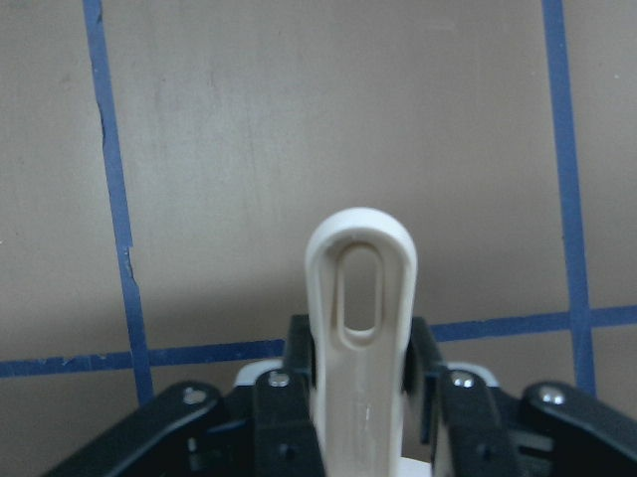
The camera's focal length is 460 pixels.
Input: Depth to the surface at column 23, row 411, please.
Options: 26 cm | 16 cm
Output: 26 cm
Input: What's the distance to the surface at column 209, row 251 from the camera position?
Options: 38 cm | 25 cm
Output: 25 cm
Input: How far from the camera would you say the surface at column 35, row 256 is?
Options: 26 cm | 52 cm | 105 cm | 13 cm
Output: 26 cm
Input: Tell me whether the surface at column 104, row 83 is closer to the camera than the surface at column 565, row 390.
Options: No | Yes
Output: No
